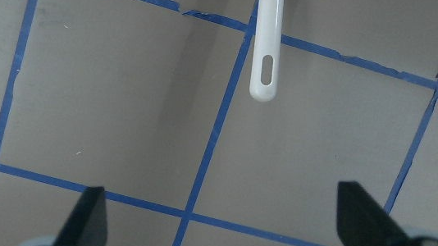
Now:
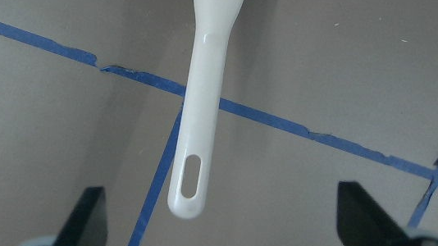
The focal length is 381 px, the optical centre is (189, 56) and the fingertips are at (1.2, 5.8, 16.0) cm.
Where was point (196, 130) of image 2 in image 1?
[268, 38]
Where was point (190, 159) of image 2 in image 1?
[266, 58]
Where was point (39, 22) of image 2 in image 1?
out of view
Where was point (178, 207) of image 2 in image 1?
[259, 92]
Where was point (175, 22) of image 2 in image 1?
out of view
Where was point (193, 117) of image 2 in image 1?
[266, 30]
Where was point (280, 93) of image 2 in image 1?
[317, 26]
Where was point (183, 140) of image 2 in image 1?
[259, 45]
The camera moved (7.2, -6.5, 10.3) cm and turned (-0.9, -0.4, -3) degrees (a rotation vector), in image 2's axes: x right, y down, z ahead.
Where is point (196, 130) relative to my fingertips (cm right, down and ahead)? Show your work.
In image 1: (268, 38)
Lens distortion: small
Without the rotation = (268, 38) rotated by (0.9, 0.4, 3) degrees = (272, 36)
Disparity in y = 36 - 130 = -94 px
Pixels from centre = 36 - 56 = -20 px
Depth = (focal length * move down - pixels from centre * move ahead) / disparity = (381 * (-6.5) - (-20) * 10.3) / (-94) = (-2476.5 - (-206)) / (-94) = -2270.5 / (-94) = 24.2 cm
Right of the camera = (x - centre x) * depth / focal length = (196 - 189) * 24.2 / 381 = 0.4 cm
Down from the camera = (y - centre y) * depth / focal length = (130 - 56) * 24.2 / 381 = 4.7 cm
From the fingertips = (right, down, depth) - fingertips = (0.4, 4.7, 24.2) - (1.2, 5.8, 16.0) = (-0.8, -1.1, 8.2) cm
Would closing now pinch that exact spot? no
